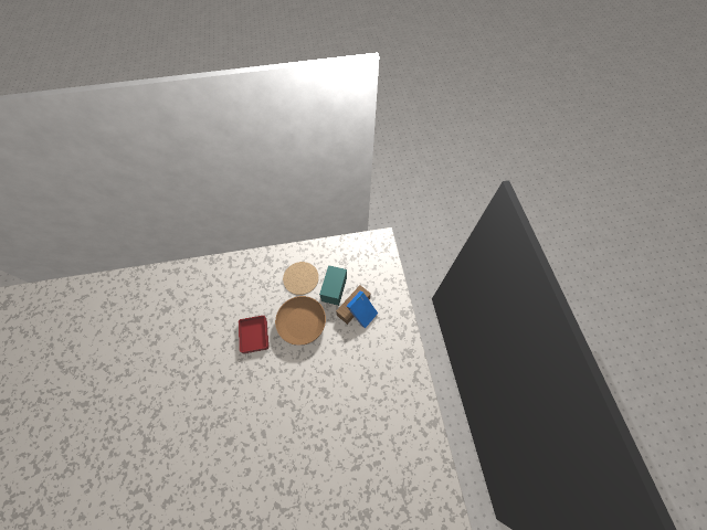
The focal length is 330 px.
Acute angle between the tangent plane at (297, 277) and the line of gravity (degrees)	90
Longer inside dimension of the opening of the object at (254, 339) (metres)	0.084
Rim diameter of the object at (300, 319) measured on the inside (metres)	0.126
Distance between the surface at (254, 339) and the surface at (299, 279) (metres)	0.201
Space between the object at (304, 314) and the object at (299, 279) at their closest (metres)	0.027
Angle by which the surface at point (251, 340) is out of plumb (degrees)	90
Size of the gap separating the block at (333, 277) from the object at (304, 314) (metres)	0.013
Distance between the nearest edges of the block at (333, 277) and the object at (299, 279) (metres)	0.025
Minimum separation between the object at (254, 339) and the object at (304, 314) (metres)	0.030
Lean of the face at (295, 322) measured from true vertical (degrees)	90
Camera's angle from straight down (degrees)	26
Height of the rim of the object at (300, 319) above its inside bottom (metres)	0.029
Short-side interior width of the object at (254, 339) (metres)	0.066
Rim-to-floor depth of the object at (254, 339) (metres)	0.018
